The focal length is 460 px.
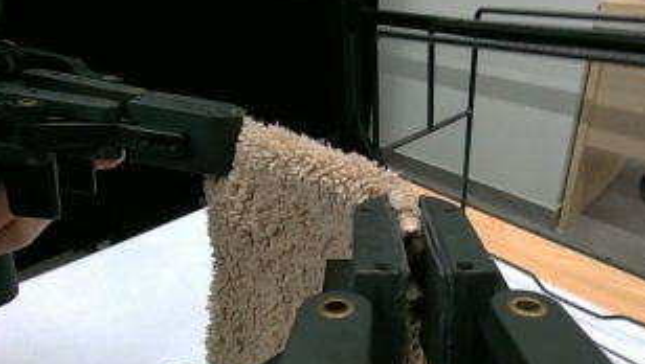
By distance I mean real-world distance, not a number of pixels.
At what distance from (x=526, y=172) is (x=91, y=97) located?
1567 mm

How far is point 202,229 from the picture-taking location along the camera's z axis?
57.9 cm

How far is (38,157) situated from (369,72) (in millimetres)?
1547

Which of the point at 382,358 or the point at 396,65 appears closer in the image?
the point at 382,358

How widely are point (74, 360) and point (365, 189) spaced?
386 mm

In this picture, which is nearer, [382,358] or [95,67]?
[382,358]

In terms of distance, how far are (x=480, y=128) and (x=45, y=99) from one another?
1.600 m

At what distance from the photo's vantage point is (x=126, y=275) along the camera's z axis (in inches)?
20.08

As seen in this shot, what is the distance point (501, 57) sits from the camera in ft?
4.787

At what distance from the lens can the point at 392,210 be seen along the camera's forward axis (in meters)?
0.105

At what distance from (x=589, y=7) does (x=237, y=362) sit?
4.416 feet

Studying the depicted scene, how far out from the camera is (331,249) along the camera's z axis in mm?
151

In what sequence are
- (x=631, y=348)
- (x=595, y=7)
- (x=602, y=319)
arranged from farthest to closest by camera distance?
(x=595, y=7), (x=602, y=319), (x=631, y=348)

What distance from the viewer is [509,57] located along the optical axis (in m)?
1.438

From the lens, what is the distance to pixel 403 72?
70.68 inches

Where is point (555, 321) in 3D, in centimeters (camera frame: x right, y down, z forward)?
(3.4, 2.0, 6.2)

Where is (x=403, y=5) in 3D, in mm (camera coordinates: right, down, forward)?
(291, -631, 1635)

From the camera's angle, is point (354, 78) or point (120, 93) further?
point (354, 78)

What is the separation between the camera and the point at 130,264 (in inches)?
20.76

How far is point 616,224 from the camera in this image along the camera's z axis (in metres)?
1.511

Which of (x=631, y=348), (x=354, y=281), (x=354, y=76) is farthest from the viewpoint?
(x=354, y=76)

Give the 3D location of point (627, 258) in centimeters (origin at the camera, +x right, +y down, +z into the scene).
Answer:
(96.8, 24.2, 134.4)

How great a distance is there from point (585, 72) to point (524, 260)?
103.2 cm
